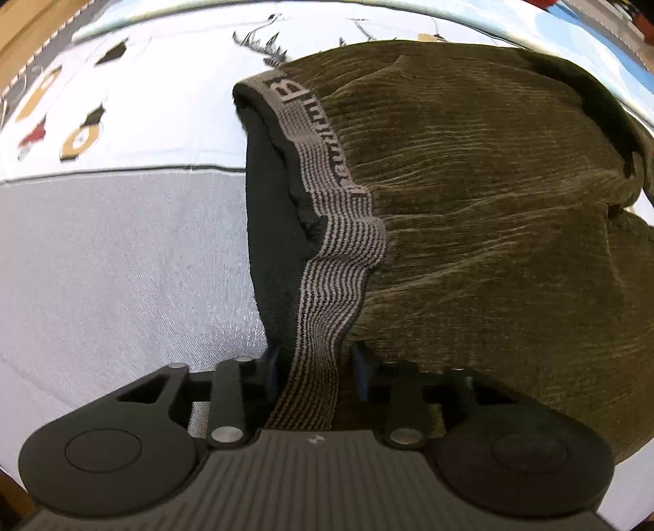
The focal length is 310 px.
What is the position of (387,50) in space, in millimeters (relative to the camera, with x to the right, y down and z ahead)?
(59, -196, 210)

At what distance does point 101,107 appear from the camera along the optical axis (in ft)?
0.851

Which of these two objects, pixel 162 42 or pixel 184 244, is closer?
pixel 184 244

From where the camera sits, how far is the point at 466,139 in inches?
7.69

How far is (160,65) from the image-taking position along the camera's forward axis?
27.5cm

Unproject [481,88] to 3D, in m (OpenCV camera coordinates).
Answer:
(0.143, -0.164, 0.205)

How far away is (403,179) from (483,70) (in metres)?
0.170

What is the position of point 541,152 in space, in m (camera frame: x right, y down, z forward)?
(0.190, -0.104, 0.195)

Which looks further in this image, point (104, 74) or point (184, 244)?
point (104, 74)

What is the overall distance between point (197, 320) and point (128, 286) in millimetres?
66

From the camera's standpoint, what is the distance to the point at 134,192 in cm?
21.9

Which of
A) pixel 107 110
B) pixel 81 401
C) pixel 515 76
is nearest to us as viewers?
pixel 81 401

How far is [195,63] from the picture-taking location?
0.270 m

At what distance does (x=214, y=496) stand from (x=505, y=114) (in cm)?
30.1

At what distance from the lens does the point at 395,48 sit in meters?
0.211

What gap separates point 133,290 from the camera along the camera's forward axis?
0.196m

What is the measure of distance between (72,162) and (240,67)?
21.4 cm

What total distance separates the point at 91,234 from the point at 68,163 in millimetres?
123

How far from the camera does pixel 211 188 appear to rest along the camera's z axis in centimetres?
21.8

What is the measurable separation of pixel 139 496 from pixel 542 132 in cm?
33.0

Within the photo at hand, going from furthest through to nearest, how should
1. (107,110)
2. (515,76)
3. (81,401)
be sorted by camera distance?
(107,110) → (515,76) → (81,401)

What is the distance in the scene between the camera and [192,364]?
0.593ft
